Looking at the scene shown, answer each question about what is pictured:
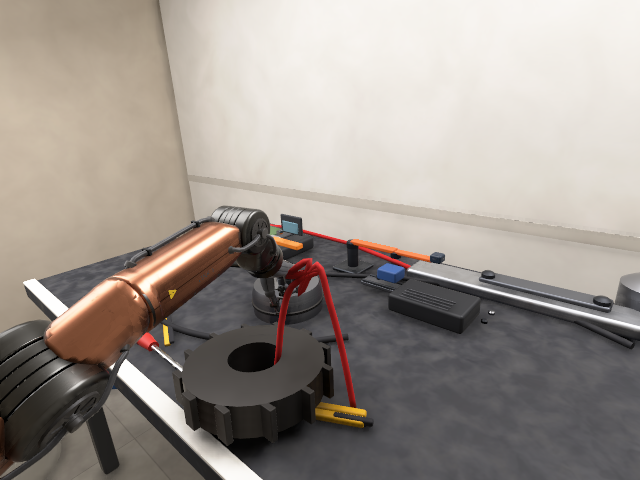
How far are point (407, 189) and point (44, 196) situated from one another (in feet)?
7.38

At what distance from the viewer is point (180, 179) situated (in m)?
3.10

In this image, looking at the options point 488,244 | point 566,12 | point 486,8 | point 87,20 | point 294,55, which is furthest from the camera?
point 87,20

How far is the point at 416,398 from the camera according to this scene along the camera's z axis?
712 millimetres

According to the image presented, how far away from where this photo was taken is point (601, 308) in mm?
889

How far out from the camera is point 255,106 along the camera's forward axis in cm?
234.2

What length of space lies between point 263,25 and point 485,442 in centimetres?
220.5

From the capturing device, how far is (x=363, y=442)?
0.63 meters

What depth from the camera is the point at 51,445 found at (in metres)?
0.34

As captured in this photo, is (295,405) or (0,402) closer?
(0,402)

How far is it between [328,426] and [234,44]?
229.1 cm

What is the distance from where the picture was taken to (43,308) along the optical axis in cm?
117.8

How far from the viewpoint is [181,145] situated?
120.44 inches

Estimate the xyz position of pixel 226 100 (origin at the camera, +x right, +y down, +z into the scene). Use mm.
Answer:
(-611, -911, 2508)

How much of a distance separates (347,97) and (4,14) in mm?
1990

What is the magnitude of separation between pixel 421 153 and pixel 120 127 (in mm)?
2137

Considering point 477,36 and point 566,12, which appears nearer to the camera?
point 566,12

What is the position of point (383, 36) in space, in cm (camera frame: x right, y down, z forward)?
(27.8, -89.0, 167.9)

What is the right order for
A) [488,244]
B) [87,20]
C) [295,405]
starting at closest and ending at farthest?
1. [295,405]
2. [488,244]
3. [87,20]

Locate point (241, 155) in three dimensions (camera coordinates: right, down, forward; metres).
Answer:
(-0.525, -0.565, 2.566)

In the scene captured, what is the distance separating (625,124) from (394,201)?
912mm

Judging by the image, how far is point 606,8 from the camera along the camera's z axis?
3.874ft

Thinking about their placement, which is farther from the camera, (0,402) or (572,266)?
(572,266)
